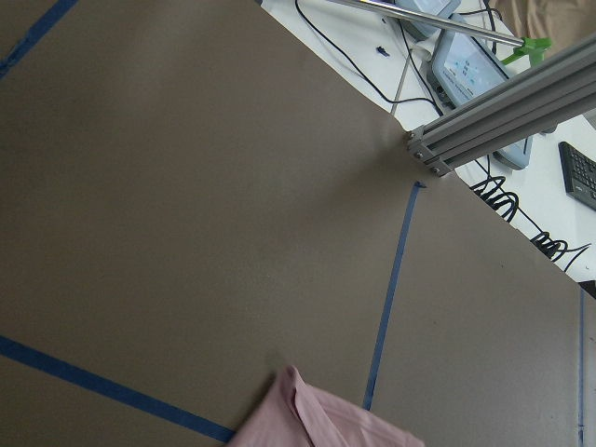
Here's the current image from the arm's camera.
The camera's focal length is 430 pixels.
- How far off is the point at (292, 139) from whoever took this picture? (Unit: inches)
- About 17.6 in from the camera.
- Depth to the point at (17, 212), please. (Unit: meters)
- Somewhere near 0.291 m.
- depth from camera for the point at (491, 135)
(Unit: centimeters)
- About 48.6 cm from the camera.
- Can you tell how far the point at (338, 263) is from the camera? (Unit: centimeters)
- That's 43.8 cm.
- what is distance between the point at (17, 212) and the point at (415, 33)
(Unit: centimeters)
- Around 75.4 cm, point to point.
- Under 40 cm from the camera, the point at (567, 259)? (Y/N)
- N.
